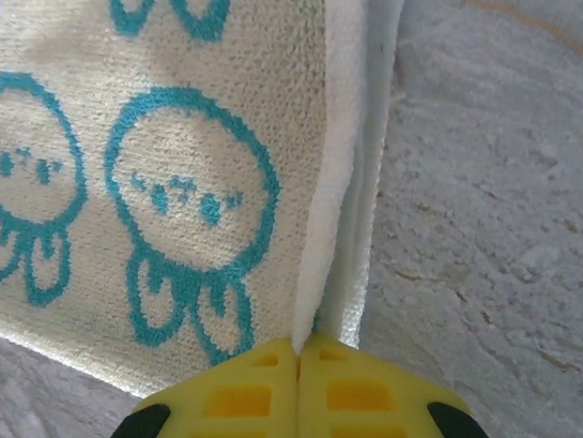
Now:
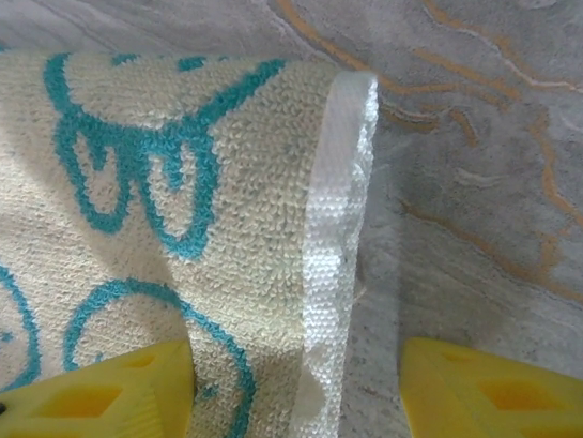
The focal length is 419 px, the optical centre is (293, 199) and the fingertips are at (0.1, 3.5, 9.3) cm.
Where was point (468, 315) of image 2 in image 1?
[532, 112]
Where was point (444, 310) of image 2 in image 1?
[506, 109]
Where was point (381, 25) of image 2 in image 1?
out of view
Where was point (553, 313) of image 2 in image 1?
out of view
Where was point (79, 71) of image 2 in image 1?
out of view
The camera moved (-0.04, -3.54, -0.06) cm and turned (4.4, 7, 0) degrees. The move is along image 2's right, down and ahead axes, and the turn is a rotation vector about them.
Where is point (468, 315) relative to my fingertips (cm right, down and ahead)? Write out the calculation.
Match in image 1: (532, 112)
Lens distortion: small
With the camera's turn undone = (532, 112) rotated by (-4.4, -7, 0) degrees = (466, 149)
Parallax in y = 149 − 315 = -166 px
Pixels from centre = 149 − 199 = -50 px
Depth = (focal length × move down − pixels from centre × move ahead) / parallax = (419 × (-3.54) − (-50) × (-0.06)) / (-166) = (-1483.26 − 3) / (-166) = -1486.26 / (-166) = 9.0 cm
Right of the camera = (x − centre x) × depth / focal length = (468 − 293) × 9.0 / 419 = 3.8 cm
Down from the camera = (y − centre y) × depth / focal length = (315 − 199) × 9.0 / 419 = 2.5 cm
From the fingertips = (right, down, depth) − fingertips = (3.8, 2.5, 9.0) − (0.1, 3.5, 9.3) = (3.7, -1.0, -0.3) cm
Between the fingers? maybe
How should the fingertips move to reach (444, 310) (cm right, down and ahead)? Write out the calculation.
Match in image 1: (506, 109)
Lens distortion: small
With the camera's turn undone = (506, 109) rotated by (-4.4, -7, 0) degrees = (443, 146)
Parallax in y = 146 − 310 = -164 px
Pixels from centre = 146 − 199 = -53 px
Depth = (focal length × move down − pixels from centre × move ahead) / parallax = (419 × (-3.54) − (-53) × (-0.06)) / (-164) = (-1483.26 − 3.18) / (-164) = -1486.44 / (-164) = 9.1 cm
Right of the camera = (x − centre x) × depth / focal length = (444 − 293) × 9.1 / 419 = 3.3 cm
Down from the camera = (y − centre y) × depth / focal length = (310 − 199) × 9.1 / 419 = 2.4 cm
From the fingertips = (right, down, depth) − fingertips = (3.3, 2.4, 9.1) − (0.1, 3.5, 9.3) = (3.2, -1.1, -0.2) cm
Between the fingers? maybe
